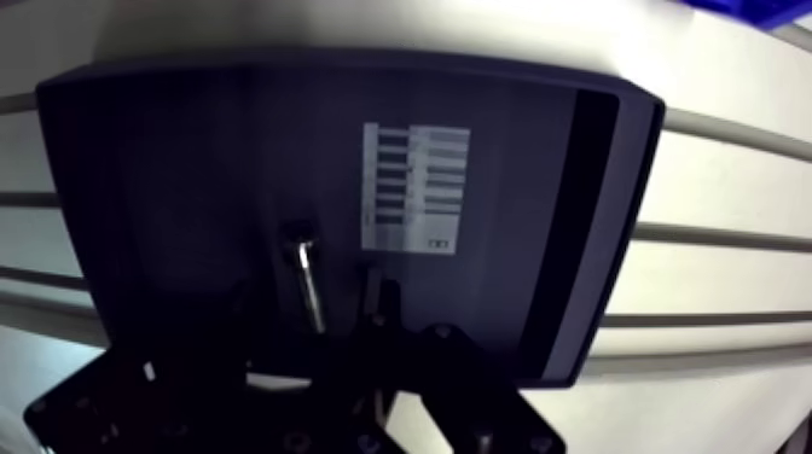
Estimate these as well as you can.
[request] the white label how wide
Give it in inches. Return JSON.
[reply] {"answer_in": 1.4}
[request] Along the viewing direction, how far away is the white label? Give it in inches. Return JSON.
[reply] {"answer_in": 6.2}
